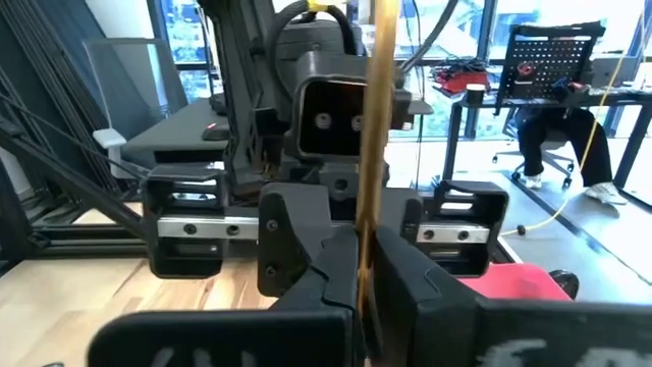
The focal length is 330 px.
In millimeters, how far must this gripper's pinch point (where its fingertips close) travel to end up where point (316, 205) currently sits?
42

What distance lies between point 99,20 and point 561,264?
12.405 feet

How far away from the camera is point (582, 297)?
1.573 metres

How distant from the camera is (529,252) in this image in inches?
74.65

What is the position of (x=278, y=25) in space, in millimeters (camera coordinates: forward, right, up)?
(213, -35, 102)

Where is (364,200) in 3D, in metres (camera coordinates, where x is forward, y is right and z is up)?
(0.102, 0.010, -0.005)

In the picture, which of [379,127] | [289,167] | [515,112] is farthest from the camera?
[515,112]

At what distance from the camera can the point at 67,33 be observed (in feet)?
7.717

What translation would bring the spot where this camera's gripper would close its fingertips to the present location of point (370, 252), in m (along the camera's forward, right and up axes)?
(-0.018, 0.000, 0.000)

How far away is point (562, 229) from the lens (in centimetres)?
210.5

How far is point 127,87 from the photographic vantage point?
1951 mm

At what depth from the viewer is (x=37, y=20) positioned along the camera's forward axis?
216.7cm

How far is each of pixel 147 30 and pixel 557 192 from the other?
375.0 cm

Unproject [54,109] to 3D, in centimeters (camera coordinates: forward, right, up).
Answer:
(232.3, -198.0, 52.5)

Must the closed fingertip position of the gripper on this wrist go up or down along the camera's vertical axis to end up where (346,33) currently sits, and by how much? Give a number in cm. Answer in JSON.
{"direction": "up", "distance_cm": 11.6}

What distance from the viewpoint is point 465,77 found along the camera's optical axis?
215.0cm

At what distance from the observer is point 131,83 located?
1985 mm

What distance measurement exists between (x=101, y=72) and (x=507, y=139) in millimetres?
3363

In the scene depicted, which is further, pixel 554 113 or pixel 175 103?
pixel 554 113

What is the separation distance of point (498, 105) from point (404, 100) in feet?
6.707

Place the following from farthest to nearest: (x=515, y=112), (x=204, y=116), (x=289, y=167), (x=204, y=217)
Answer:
(x=515, y=112)
(x=204, y=116)
(x=289, y=167)
(x=204, y=217)

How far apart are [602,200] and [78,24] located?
13.589 ft

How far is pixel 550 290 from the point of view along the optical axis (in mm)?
360

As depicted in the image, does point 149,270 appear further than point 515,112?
No

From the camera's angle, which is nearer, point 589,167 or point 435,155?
point 589,167

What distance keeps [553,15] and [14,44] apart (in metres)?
4.144

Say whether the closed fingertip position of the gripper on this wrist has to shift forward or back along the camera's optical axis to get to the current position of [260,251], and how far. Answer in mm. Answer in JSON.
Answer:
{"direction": "forward", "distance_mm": 44}
